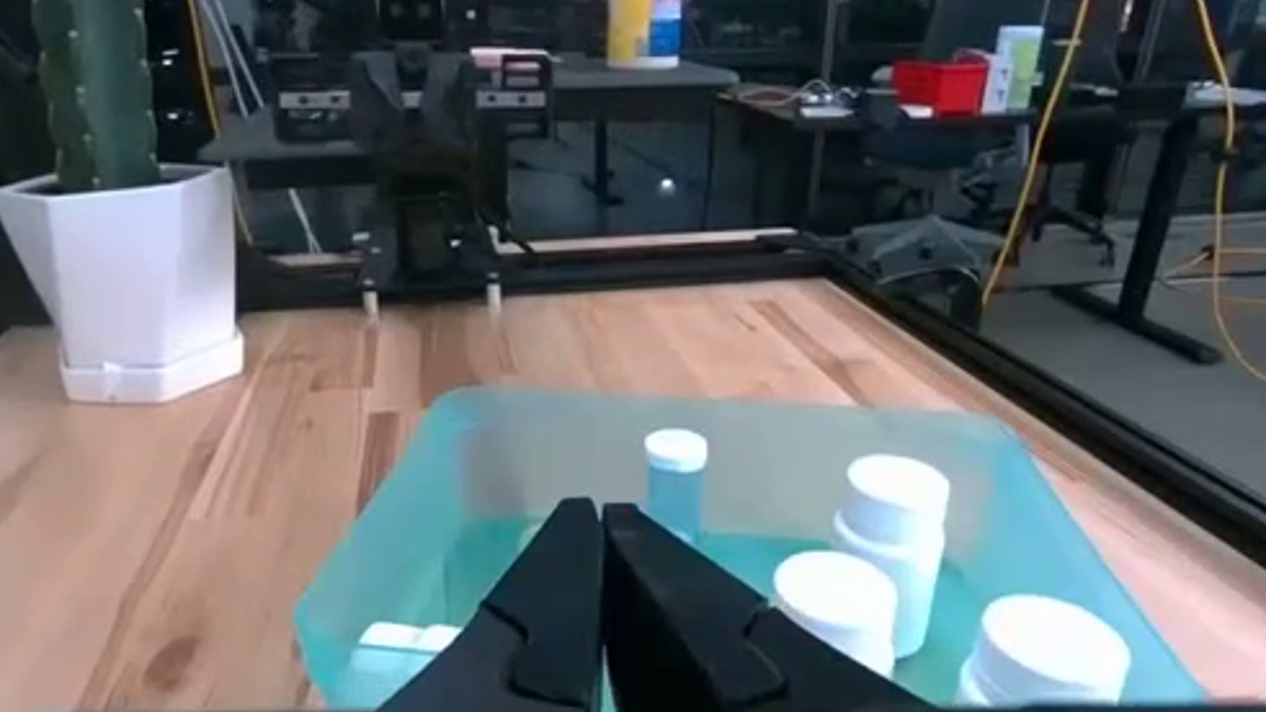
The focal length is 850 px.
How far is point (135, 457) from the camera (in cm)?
48.3
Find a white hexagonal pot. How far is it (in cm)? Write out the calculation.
Pixel: (122, 248)
Opposite edges: (110, 191), (129, 399)
Size in the image = √((129 − 110)² + (399 − 191)²) = 209 px
Physical size ≈ 13.2 cm
Distance = focal length × physical size / size in the image = 850 × 13.2 / 209 = 53.7 cm
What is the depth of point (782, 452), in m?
0.37
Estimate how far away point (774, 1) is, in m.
3.40
